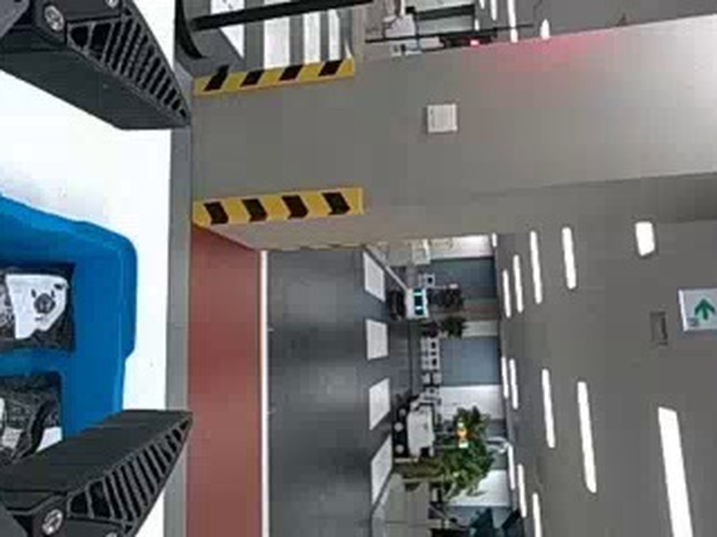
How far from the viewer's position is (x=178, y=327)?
2.340m

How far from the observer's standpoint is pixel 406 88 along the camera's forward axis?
2120 mm

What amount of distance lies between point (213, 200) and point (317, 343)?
7.718ft

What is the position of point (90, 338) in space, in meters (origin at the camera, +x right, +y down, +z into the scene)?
(-0.266, 0.070, 0.489)

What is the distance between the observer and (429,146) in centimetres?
205.5

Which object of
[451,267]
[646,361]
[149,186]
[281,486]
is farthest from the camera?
[451,267]

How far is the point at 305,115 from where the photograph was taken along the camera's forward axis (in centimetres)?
219.1

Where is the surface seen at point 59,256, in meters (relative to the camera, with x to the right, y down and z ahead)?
(-0.295, -0.012, 0.485)

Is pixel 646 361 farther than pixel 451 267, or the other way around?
pixel 451 267

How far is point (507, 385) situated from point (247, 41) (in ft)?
32.772

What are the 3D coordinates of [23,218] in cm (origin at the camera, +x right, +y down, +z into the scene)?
(-26.8, -4.0, 39.3)

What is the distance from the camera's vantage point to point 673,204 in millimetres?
2211

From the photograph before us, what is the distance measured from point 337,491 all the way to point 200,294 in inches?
116.03

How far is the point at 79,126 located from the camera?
561 mm

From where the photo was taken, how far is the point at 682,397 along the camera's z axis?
3252 mm

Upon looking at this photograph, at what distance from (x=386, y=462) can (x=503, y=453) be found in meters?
4.545

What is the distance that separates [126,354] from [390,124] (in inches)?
70.84

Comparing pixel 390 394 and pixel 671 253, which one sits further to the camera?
pixel 390 394

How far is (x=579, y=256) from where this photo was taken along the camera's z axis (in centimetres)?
571.3

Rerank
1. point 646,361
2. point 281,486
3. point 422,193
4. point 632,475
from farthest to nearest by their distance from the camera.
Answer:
1. point 632,475
2. point 646,361
3. point 281,486
4. point 422,193

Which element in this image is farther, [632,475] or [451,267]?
[451,267]

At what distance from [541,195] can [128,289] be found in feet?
6.135

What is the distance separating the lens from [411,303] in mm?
9561
